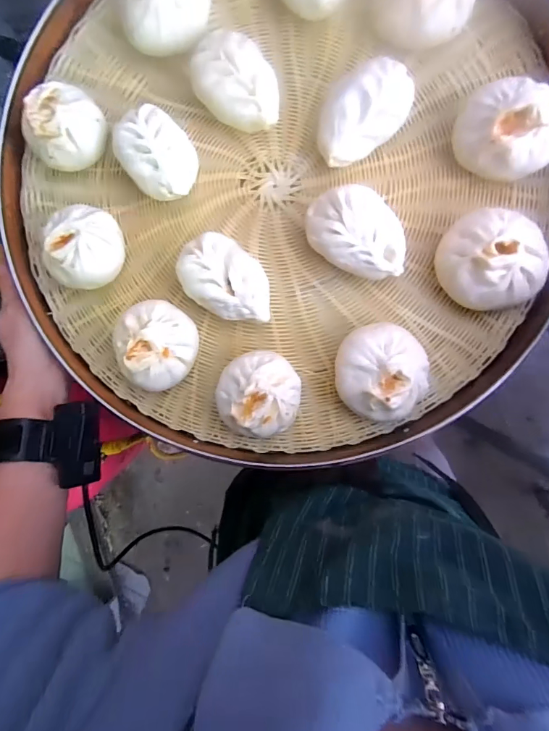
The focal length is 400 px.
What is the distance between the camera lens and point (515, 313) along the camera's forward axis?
14.34 inches

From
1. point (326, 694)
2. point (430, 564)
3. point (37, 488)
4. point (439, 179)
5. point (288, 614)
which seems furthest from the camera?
point (439, 179)

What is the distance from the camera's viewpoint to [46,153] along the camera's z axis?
0.320 meters

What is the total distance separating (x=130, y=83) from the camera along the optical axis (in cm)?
34.5

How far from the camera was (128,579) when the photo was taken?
1.284 m

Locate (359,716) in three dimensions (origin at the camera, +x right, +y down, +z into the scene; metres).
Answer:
(0.029, 0.128, 0.163)

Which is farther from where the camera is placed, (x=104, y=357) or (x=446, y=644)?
(x=104, y=357)

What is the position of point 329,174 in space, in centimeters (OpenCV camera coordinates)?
(4.5, -17.2, 35.1)

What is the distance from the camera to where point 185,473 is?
4.263ft

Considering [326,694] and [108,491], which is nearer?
[326,694]

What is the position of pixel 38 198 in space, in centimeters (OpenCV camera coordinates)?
(-22.8, -16.2, 35.3)

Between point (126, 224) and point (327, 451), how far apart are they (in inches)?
11.08

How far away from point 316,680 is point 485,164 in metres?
0.357

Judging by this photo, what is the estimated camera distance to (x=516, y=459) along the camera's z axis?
126.6 centimetres

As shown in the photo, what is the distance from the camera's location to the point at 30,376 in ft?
1.110

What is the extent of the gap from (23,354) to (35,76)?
25.6cm

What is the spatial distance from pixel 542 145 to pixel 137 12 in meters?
0.341

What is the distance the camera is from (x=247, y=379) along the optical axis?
0.329 meters

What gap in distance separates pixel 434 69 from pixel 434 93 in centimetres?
2.0

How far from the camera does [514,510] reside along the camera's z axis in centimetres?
129.0

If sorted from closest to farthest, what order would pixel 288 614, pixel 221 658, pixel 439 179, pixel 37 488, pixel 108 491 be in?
1. pixel 221 658
2. pixel 288 614
3. pixel 37 488
4. pixel 439 179
5. pixel 108 491

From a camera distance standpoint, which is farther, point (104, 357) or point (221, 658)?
point (104, 357)

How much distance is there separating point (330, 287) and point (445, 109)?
17.8 cm
